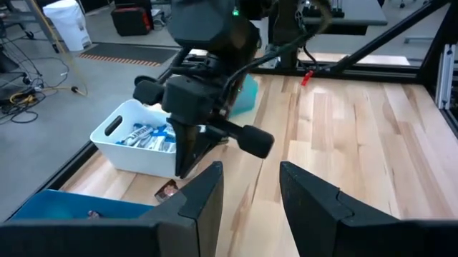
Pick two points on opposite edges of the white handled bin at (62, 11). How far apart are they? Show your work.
Real size ≈ 42.7 cm
Edge pixels: (58, 32), (83, 14)
Apparent size = √((83 - 58)² + (32 - 14)²) = 31 px
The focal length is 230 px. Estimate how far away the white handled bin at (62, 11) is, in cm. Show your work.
Depth = focal length × real size / apparent size = 230 × 42.7 / 31 = 316.8 cm
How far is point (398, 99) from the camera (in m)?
0.566
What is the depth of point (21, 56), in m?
3.176
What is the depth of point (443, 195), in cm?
36.4
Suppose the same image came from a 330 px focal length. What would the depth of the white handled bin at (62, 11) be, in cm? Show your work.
Depth = focal length × real size / apparent size = 330 × 42.7 / 31 = 454.5 cm
